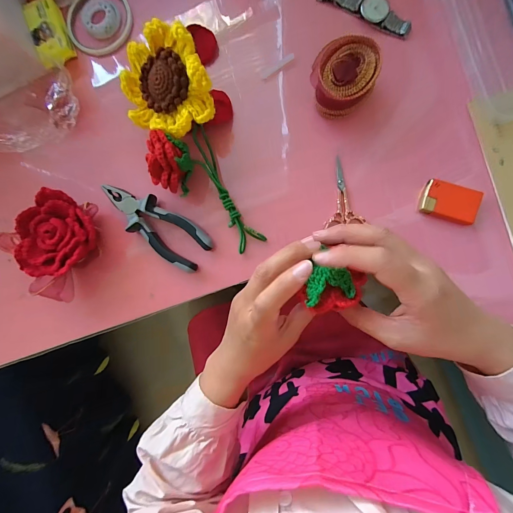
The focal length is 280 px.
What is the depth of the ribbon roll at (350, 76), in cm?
31.0
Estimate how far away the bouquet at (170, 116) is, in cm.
31.4
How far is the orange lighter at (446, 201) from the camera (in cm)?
31.3
